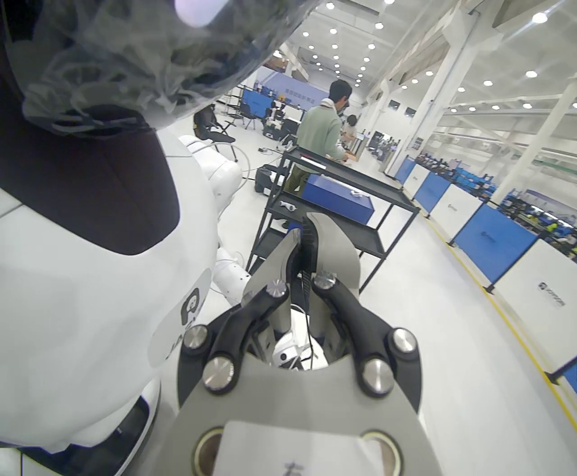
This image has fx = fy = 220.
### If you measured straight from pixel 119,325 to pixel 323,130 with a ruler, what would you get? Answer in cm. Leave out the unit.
218.7

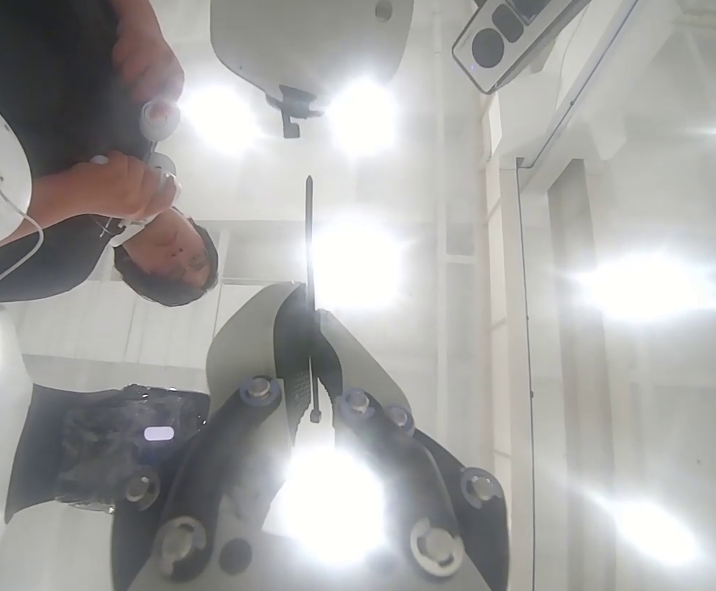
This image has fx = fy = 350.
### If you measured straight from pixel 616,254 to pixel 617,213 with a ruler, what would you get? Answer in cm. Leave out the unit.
52.4

